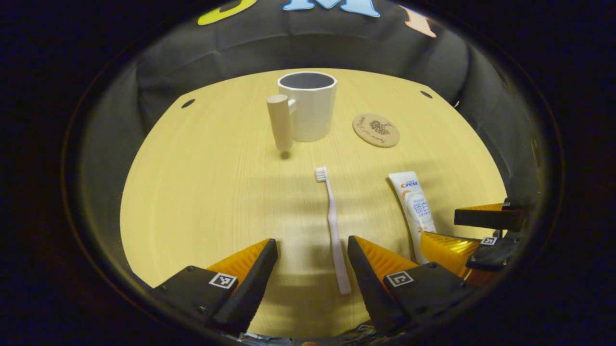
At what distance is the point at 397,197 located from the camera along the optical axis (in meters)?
0.201

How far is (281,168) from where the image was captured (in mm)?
229

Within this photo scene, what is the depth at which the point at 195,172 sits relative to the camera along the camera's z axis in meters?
0.227

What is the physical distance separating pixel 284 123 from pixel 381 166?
0.549 ft

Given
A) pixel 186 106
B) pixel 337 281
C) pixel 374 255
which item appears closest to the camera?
pixel 374 255

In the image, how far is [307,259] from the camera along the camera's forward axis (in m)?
0.160

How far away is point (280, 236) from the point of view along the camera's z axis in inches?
6.94

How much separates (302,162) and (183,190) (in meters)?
0.221

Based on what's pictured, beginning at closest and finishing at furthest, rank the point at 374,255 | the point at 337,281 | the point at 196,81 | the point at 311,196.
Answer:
the point at 374,255 < the point at 337,281 < the point at 311,196 < the point at 196,81

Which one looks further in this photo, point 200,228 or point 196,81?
point 196,81

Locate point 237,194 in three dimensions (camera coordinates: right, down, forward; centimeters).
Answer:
(-10.2, 3.1, 20.6)

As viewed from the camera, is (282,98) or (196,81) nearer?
(282,98)

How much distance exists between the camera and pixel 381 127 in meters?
0.275

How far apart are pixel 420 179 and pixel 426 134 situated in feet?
0.534

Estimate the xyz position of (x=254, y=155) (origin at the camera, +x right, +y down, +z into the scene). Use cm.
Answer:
(-8.9, -3.8, 24.4)

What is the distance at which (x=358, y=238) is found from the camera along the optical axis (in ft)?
0.455

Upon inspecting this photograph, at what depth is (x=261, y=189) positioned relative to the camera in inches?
8.29

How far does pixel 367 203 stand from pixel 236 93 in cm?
48.5

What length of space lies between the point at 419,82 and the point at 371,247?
107.7 cm

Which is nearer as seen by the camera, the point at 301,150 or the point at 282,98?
the point at 282,98

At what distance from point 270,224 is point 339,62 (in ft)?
2.631

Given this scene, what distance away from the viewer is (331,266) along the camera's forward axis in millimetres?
154

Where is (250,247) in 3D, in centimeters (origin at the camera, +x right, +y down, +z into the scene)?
(-5.2, 7.6, 12.0)
